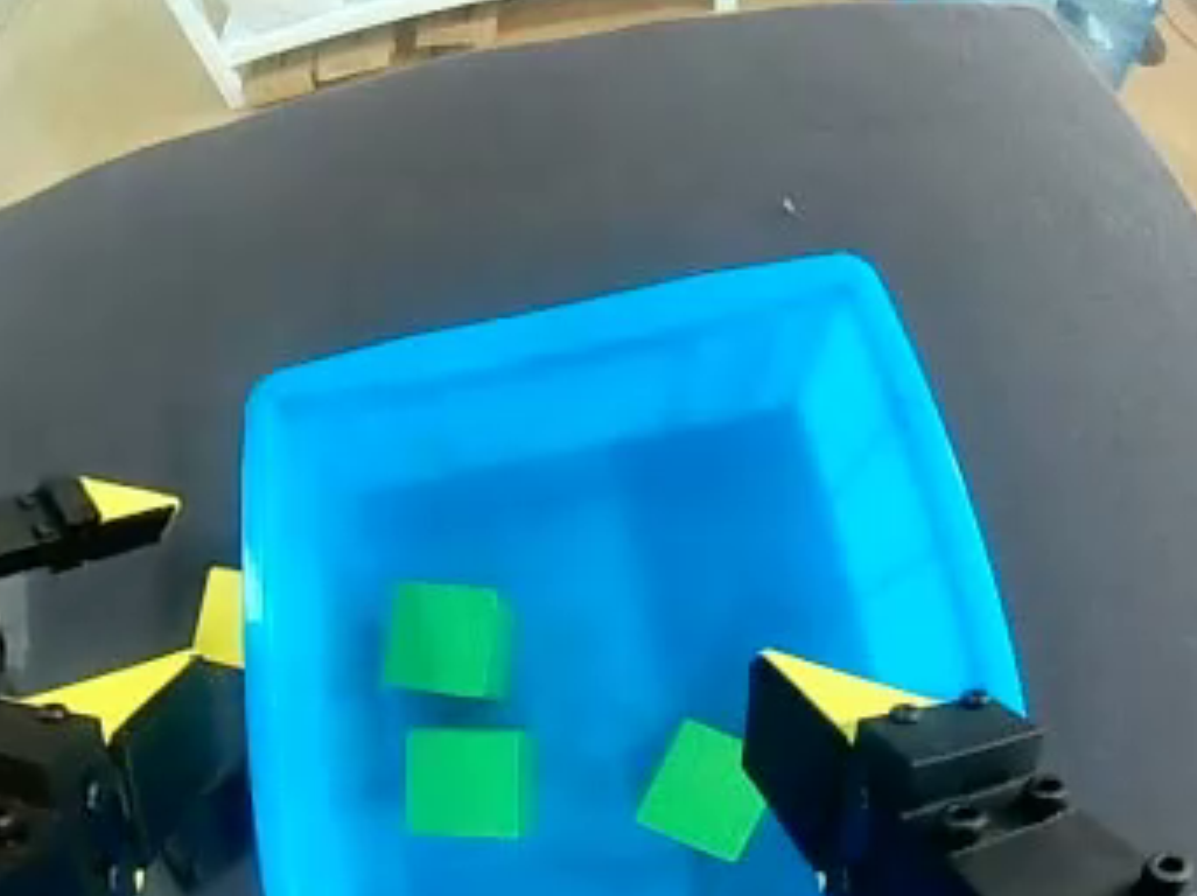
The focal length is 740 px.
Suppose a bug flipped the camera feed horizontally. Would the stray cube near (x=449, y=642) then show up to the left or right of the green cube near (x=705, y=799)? right
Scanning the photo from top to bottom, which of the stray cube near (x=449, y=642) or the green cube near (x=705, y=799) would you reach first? the stray cube
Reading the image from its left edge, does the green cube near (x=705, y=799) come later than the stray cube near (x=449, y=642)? yes
